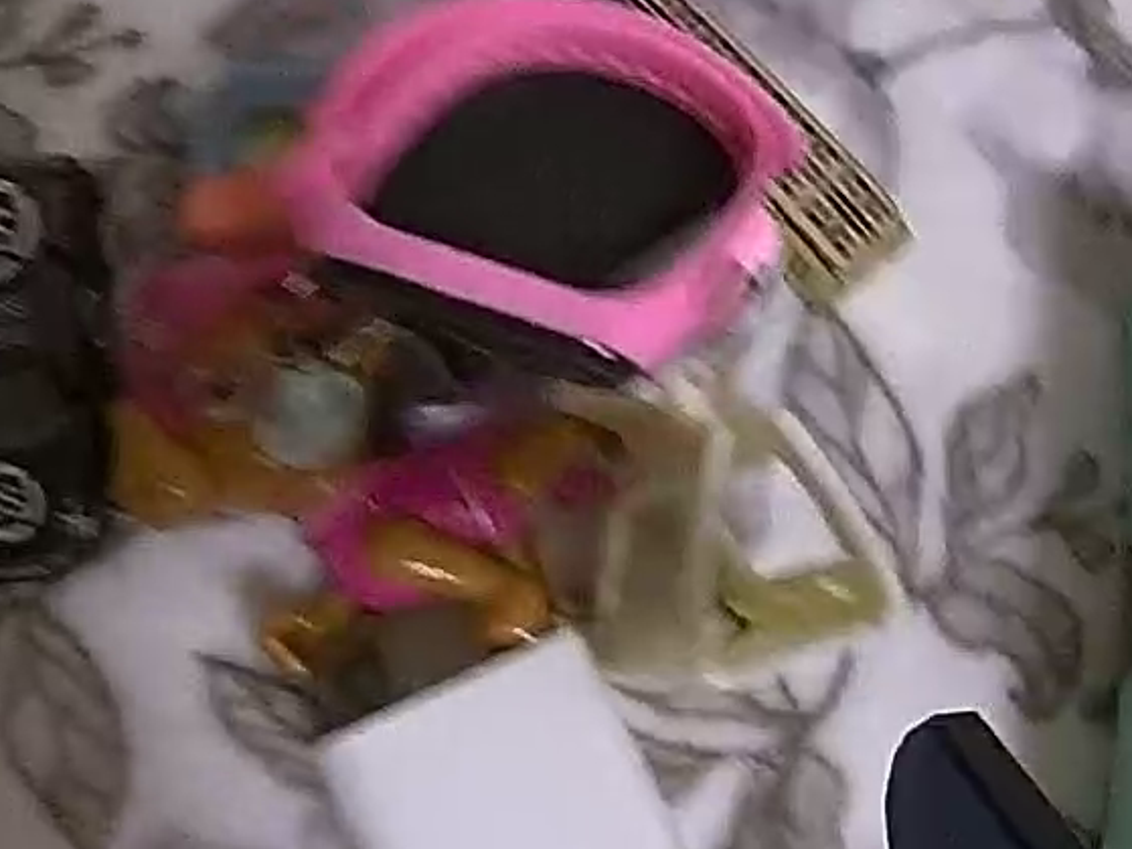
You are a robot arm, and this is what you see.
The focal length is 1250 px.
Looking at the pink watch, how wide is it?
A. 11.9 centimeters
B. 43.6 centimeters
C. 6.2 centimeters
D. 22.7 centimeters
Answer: C
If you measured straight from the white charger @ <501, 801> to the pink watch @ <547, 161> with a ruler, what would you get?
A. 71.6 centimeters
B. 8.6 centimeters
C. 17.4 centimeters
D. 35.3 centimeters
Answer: B
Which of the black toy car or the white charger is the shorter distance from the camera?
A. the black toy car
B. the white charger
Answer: B
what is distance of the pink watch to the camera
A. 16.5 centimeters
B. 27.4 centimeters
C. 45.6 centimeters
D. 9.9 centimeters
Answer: A
